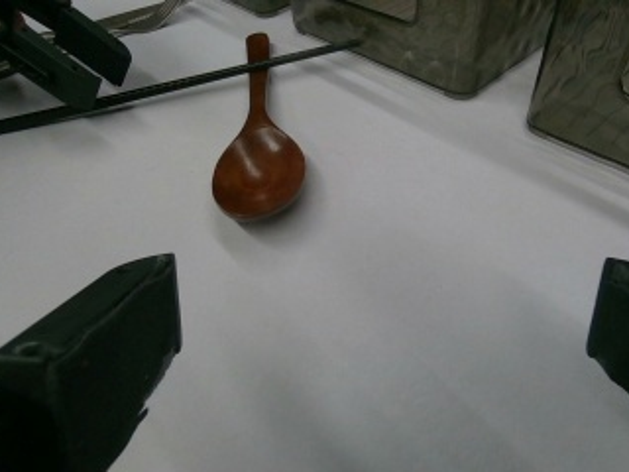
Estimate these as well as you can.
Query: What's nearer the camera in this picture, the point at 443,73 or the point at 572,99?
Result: the point at 572,99
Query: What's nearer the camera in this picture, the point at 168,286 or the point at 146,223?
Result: the point at 168,286
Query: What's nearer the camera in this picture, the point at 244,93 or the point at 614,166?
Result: the point at 614,166
